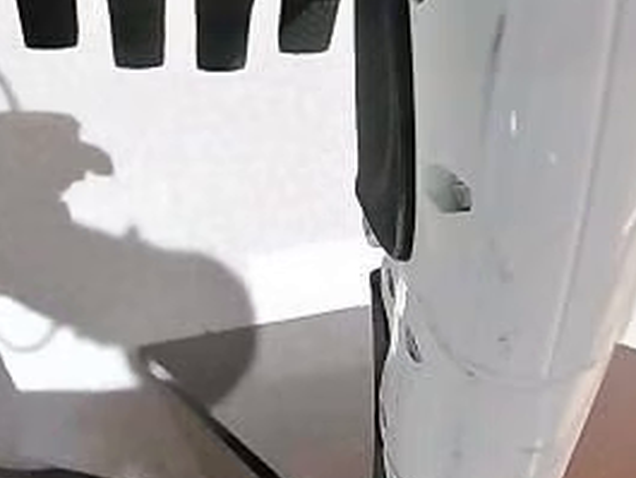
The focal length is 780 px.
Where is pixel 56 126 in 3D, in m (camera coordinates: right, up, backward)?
(-0.192, 0.081, -0.550)

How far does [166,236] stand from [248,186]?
0.249 feet

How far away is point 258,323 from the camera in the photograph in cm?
61.1

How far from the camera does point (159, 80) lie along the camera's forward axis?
581 millimetres

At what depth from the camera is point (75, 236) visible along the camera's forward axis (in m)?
0.556

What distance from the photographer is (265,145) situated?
0.615 m

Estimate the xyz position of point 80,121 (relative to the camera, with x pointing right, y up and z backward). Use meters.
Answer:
(-0.176, 0.086, -0.557)

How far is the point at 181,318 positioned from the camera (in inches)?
23.07

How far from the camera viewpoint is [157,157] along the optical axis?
1.904 feet

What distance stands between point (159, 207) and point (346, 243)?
154mm

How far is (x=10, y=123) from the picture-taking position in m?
0.537

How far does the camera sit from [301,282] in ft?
2.044

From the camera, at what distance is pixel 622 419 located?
0.413 meters

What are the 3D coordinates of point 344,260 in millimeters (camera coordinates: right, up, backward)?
(19, -16, -638)
